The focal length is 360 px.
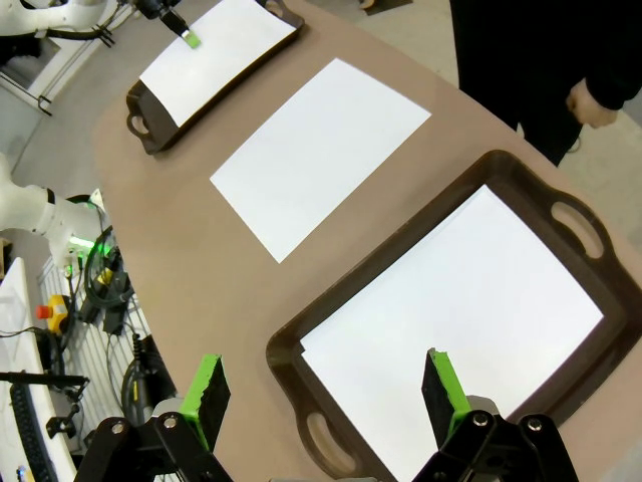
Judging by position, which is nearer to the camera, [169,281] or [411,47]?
[169,281]

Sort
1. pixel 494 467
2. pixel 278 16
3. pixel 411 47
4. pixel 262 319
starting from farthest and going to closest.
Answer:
1. pixel 411 47
2. pixel 278 16
3. pixel 262 319
4. pixel 494 467

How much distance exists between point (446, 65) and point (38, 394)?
196.2 centimetres

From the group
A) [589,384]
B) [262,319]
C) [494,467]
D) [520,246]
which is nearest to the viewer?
[494,467]

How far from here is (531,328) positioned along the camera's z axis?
1.151 feet

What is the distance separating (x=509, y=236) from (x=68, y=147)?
10.721 feet

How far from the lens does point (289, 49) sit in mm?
603

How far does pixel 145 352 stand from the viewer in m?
0.66

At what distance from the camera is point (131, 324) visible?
70.9 centimetres

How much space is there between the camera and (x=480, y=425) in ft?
0.29

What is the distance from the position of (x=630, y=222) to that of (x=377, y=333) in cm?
125.6

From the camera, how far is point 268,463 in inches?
16.02

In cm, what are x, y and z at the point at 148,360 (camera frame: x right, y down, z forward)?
(-35.7, 22.1, 65.2)

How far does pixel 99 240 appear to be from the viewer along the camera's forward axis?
79.4 centimetres

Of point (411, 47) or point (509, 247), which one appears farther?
point (411, 47)

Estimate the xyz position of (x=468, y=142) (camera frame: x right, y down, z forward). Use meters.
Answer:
(0.189, -0.145, 0.441)

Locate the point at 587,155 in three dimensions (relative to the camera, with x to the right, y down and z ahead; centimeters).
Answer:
(103.0, -37.9, 113.5)

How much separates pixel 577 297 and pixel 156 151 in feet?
2.28

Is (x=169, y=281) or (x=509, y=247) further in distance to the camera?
(x=169, y=281)

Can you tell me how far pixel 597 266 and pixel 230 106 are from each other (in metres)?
0.62

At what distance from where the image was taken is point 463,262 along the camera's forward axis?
15.65 inches

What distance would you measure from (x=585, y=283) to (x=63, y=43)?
4478 mm

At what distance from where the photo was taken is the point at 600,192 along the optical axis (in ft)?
3.57
